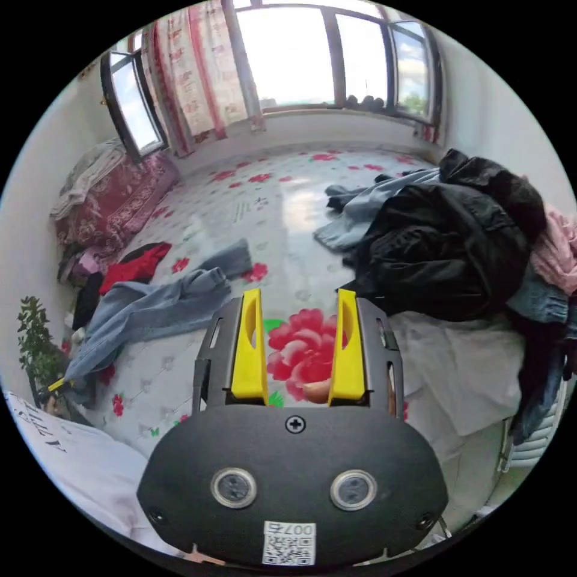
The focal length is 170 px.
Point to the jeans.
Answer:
(150, 306)

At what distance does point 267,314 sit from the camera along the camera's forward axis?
372 millimetres

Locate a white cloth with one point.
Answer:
(457, 372)

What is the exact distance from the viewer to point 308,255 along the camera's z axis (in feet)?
1.467

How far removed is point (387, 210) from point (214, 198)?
2.642 ft

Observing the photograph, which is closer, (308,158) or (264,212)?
(264,212)

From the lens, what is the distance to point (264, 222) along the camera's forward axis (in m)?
0.557

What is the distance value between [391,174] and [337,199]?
1.985 ft

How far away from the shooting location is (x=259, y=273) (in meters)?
0.438

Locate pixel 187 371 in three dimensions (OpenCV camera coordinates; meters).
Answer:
(-0.233, 0.175, 0.322)

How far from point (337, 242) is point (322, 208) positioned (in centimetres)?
20.7

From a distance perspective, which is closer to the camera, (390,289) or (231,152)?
(390,289)

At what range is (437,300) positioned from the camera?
0.222 metres

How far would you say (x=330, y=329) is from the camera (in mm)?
333

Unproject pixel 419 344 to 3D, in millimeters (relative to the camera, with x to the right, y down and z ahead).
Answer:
(252, 96, 265)

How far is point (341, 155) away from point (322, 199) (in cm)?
71.4

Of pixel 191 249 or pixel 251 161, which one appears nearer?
pixel 191 249

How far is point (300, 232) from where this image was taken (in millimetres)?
503

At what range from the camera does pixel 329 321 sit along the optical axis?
34.3 centimetres
